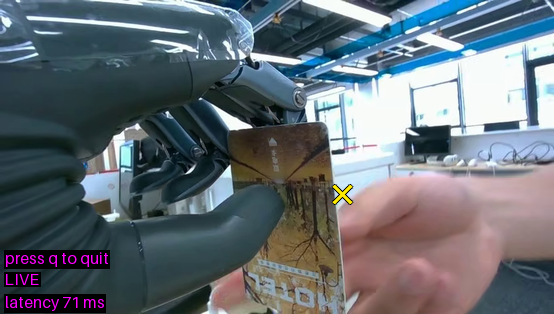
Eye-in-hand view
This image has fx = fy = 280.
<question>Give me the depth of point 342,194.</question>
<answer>The depth is 38.3 cm.</answer>
